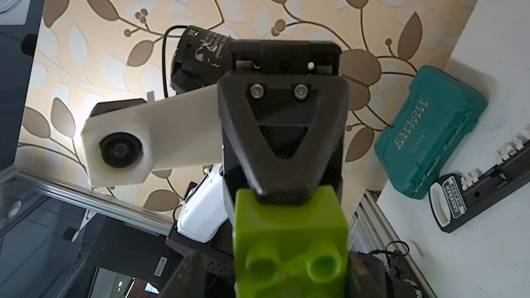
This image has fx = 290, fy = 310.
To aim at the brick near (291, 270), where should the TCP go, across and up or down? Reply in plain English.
Move the gripper 5 mm right and 11 mm up.
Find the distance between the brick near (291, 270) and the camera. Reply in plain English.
Looks like 84 mm.
